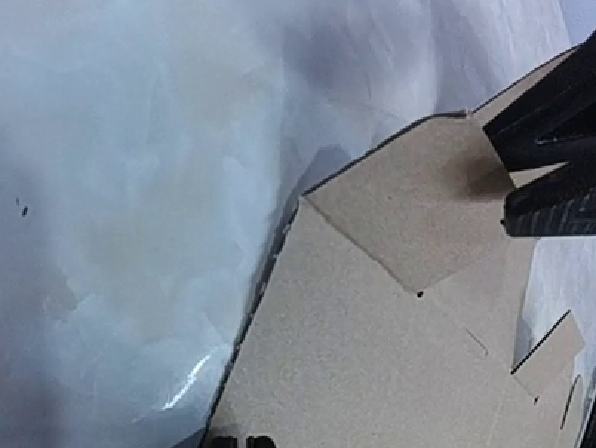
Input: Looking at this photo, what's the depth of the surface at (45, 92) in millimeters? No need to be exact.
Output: Depth: 75 mm.
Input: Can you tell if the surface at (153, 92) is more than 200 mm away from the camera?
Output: no
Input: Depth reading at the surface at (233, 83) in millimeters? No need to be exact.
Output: Estimated at 107 mm.
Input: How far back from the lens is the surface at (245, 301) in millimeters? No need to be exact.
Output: Around 107 mm.
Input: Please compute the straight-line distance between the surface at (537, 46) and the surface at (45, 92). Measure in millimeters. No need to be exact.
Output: Approximately 336 mm.
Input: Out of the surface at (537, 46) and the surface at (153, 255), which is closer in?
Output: The surface at (153, 255) is closer.
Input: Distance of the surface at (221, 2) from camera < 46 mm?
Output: no
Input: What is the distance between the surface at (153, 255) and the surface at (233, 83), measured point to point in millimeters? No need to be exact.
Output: It's about 41 mm.
